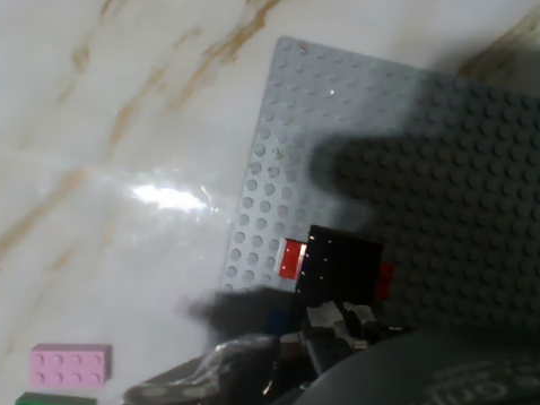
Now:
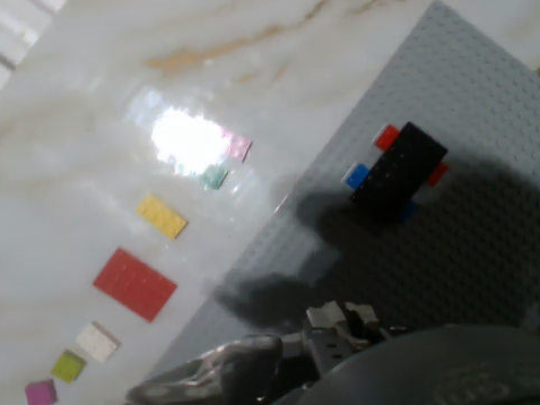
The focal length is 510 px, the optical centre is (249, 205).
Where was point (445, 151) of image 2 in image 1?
[380, 245]
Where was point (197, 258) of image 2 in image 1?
out of view
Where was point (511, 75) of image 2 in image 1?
[424, 95]
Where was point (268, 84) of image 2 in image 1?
[97, 256]
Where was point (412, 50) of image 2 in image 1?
[273, 123]
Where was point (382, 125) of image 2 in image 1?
[278, 242]
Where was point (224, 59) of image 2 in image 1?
[21, 250]
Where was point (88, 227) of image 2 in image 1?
out of view
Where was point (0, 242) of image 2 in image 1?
out of view
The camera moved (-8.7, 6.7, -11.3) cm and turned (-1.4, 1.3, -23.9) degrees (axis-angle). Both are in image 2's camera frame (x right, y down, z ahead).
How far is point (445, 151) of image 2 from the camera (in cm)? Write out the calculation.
In image 1: (380, 245)
Lens distortion: small
Corrected for the turn = (380, 245) rotated by (1.4, -1.3, 23.9) degrees = (343, 280)
Disparity in y = 280 - 151 = 129 px
Pixels from centre = 280 - 205 = 75 px
Depth = (focal length · move down - pixels from centre · move ahead) / disparity = (510 · 6.7 - 75 · (-11.3)) / 129 = (3417 - (-847.5)) / 129 = 4264.5 / 129 = 33.1 cm
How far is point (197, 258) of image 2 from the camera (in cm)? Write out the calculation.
In image 1: out of view, so can't triangulate
Depth ≈ 34.5 cm
